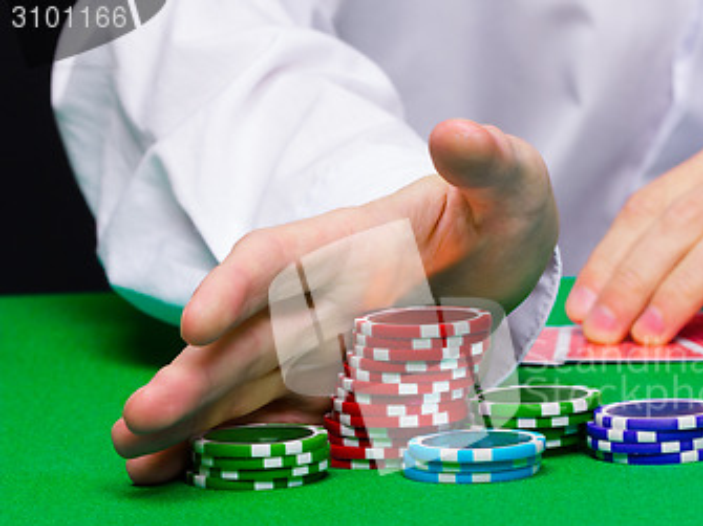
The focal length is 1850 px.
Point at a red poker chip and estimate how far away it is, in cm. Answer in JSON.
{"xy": [416, 342], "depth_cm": 55.6}
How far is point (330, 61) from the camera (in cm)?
80.1
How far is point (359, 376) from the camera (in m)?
0.559
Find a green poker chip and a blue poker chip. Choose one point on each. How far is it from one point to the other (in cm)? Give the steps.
Green poker chip: pixel (250, 483), depth ≈ 52.1 cm
Blue poker chip: pixel (477, 445), depth ≈ 53.8 cm
Difference in the image plane ≈ 6.4 cm
Depth difference = 53.8 - 52.1 = 1.7 cm
Straight-line distance = √(difference in the image plane² + depth difference²) = √(6.4² + 1.7²) = 6.6 cm
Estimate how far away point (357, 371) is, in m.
0.561
